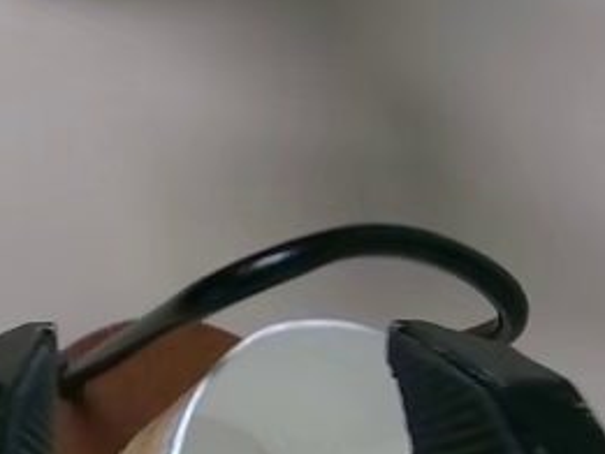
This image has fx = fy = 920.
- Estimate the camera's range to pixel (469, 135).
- 340 mm
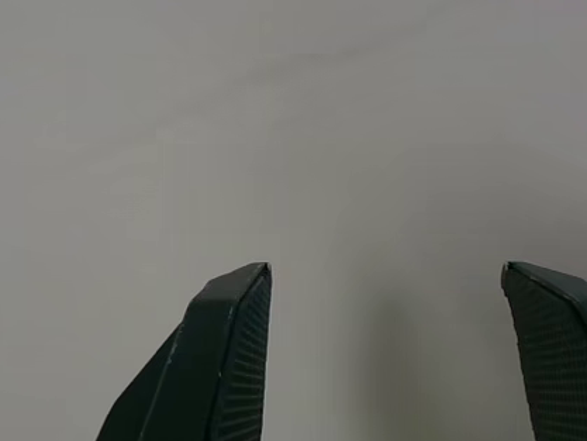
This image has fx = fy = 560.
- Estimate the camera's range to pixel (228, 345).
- 70 mm
